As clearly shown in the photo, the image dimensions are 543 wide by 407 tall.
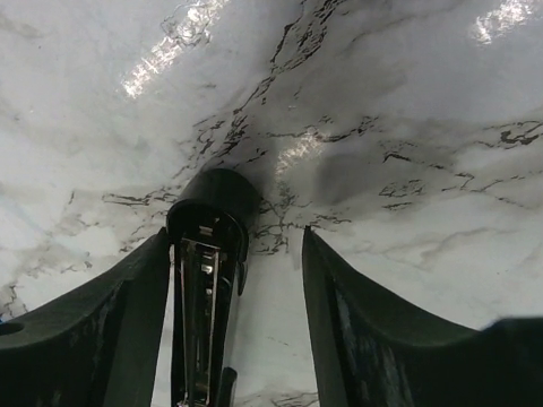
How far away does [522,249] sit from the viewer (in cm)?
15.3

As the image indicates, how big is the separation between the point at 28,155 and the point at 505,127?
0.171 meters

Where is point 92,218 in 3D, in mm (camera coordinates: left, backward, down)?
(78, -191, 7)

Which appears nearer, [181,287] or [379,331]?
[379,331]

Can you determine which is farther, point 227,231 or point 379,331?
point 227,231

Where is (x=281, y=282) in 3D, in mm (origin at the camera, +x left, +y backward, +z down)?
(-4, -190, 33)

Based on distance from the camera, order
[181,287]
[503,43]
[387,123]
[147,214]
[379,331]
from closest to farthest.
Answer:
[379,331]
[503,43]
[387,123]
[181,287]
[147,214]

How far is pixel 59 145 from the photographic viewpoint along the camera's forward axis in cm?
16.7

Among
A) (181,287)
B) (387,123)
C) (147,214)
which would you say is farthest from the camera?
(147,214)

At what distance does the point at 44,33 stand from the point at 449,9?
0.398 feet

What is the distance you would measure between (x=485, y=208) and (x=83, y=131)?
0.468 feet

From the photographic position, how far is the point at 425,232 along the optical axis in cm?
15.7

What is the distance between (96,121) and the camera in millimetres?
156

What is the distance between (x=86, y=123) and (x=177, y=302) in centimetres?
7.3

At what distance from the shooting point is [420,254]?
164mm

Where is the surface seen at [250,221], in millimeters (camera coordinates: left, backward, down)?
(7, -150, 6)

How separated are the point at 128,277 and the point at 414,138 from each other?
91 mm

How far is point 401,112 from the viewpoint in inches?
5.15

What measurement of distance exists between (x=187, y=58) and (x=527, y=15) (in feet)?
0.302

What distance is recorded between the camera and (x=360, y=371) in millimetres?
70

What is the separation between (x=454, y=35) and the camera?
114 millimetres

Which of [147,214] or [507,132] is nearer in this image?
[507,132]

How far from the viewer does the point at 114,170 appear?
169mm
